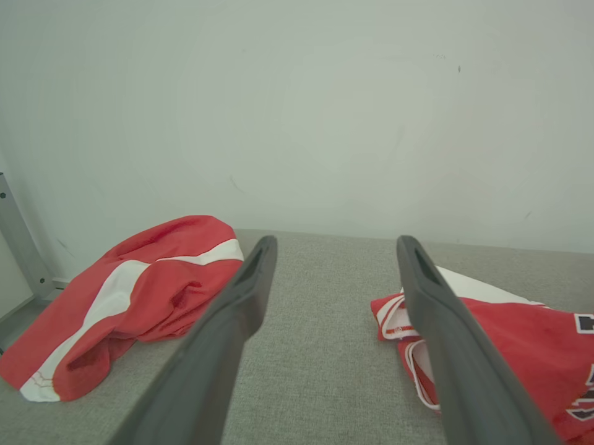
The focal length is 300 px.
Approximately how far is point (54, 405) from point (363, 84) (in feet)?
1.659

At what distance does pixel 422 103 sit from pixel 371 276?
1.019 feet

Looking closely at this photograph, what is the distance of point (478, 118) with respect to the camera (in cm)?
44.9

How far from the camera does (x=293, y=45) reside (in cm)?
46.2

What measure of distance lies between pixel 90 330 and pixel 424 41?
527 mm

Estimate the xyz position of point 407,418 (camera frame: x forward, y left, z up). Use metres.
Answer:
(0.184, -0.070, -0.125)

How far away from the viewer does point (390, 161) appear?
0.505 meters

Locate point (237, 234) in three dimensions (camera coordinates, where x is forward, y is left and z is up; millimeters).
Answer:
(442, 84, -17)

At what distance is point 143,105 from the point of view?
55.2 centimetres

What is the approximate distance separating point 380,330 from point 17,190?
823 mm

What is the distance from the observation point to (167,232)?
0.389 meters

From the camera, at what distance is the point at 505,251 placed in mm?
375

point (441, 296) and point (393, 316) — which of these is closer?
point (441, 296)

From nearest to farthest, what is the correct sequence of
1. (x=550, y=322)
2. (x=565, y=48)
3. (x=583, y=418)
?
(x=583, y=418)
(x=550, y=322)
(x=565, y=48)

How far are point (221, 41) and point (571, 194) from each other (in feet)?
2.130

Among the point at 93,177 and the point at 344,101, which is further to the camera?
the point at 93,177

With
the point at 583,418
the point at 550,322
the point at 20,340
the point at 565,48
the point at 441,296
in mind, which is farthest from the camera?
the point at 565,48

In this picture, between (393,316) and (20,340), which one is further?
(20,340)

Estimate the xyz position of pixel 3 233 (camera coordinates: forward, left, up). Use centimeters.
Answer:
(65.7, 60.3, -2.2)

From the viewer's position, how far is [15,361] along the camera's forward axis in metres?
0.254

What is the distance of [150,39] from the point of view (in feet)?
1.644

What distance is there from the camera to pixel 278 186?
565mm

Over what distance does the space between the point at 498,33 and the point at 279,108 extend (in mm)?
356
